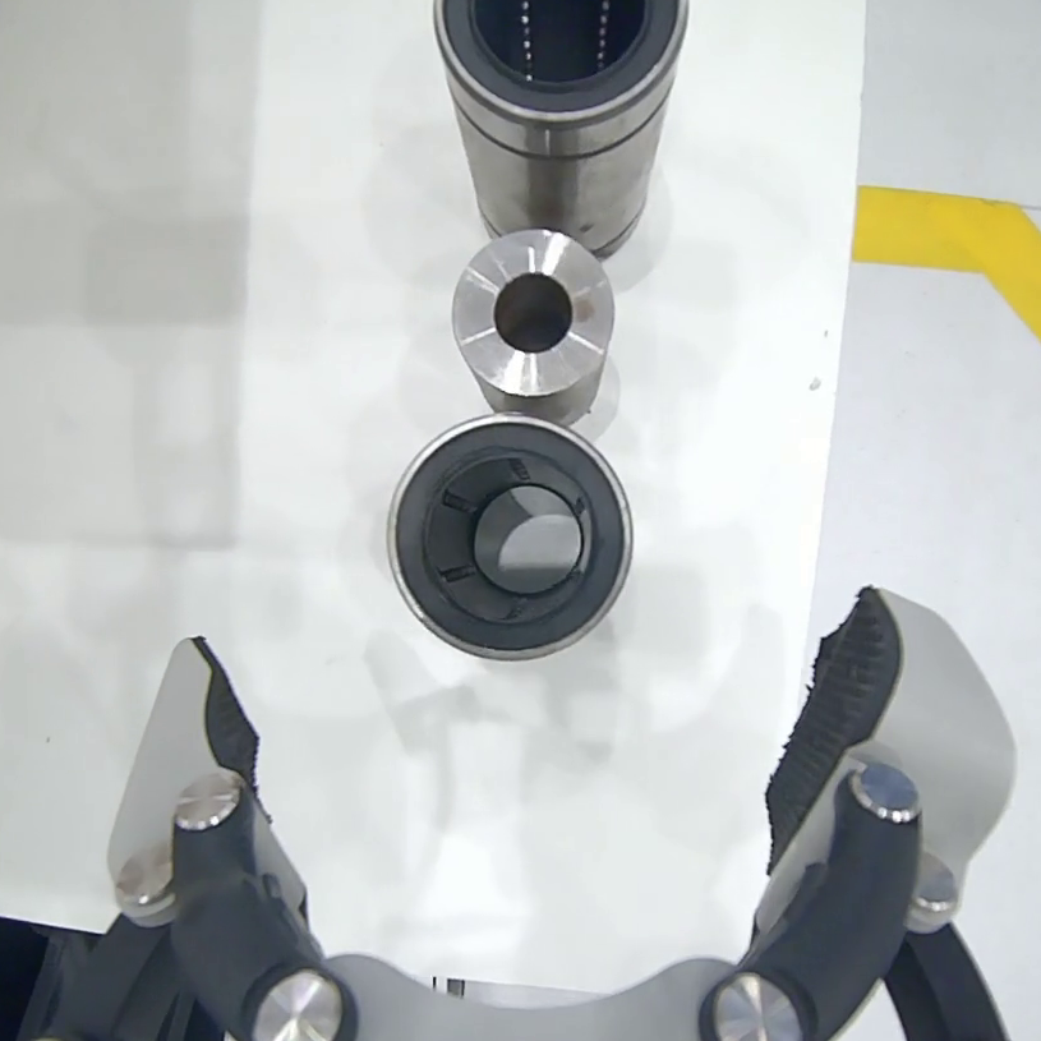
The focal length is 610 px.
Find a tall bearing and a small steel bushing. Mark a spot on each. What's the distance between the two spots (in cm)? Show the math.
Tall bearing: at (558, 91), depth: about 11.7 cm
Small steel bushing: at (531, 327), depth: about 14.4 cm
Gap in the image plane: about 3.8 cm
Depth gap = 14.4 - 11.7 = 2.7 cm
Straight-line distance = sqrt(gap in the image plane^2 + depth gap^2) = sqrt(3.8^2 + 2.7^2) = 4.7 cm
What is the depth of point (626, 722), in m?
0.20
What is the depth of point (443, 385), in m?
0.19
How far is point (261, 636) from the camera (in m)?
0.20
